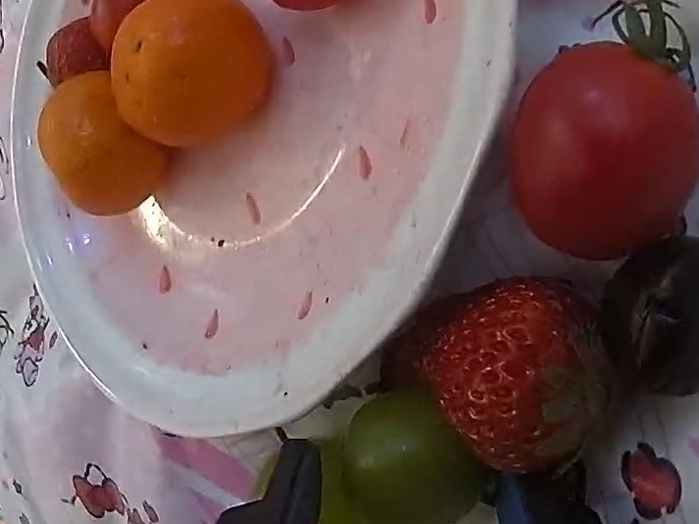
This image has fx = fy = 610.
- Looking at the gripper camera image, is the strawberry at 517,369 narrower than 6.5 cm?
- yep
- Against the dark fruit at 679,308 as a reference, what is the depth of the plate at 217,308 relative to the camera? Answer farther or closer.
- farther
- The dark fruit at 679,308 is the destination. Which way should the strawberry at 517,369 be pushed: left or right?
- right
- Answer right or left: where is the plate at 217,308 relative to the strawberry at 517,369 in the photo?
- left
- Which is it for the strawberry at 517,369 to reach the plate at 217,308: farther from the camera, or closer to it?
- farther
